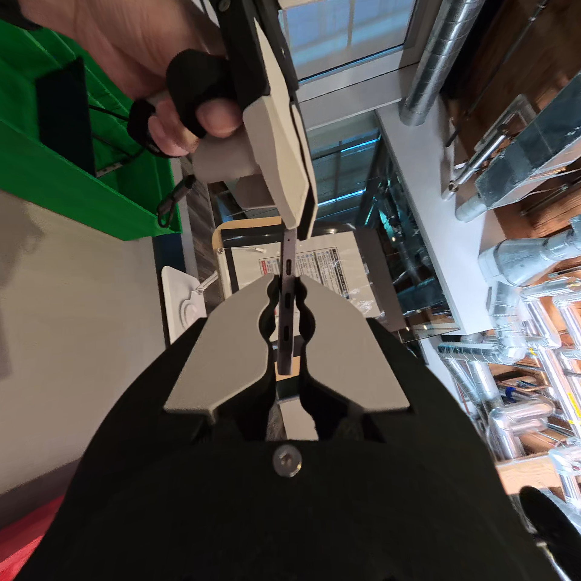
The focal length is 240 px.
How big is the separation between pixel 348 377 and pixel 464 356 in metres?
3.446

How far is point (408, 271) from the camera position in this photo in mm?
4449

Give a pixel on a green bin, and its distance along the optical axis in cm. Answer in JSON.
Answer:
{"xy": [78, 188], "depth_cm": 27.4}

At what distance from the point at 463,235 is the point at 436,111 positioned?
1615 millimetres

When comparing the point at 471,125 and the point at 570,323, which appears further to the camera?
the point at 471,125

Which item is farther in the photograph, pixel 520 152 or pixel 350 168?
pixel 350 168

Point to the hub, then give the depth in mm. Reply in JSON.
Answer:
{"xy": [287, 301], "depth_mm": 134}

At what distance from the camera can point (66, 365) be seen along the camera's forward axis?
28.3 cm

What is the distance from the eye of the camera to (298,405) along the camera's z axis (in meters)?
3.876

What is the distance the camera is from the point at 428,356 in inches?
145.72

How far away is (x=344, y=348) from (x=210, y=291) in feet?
8.422

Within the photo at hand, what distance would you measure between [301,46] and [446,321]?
12.968 ft

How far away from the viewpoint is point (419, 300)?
4413mm

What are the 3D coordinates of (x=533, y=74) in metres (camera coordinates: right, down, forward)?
(2.197, -1.959, 2.208)

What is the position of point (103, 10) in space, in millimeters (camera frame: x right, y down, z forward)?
(-92, -139, 121)

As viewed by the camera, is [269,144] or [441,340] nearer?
[269,144]

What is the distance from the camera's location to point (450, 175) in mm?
2819

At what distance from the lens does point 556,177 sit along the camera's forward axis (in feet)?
7.174

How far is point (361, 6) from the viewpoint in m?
2.396
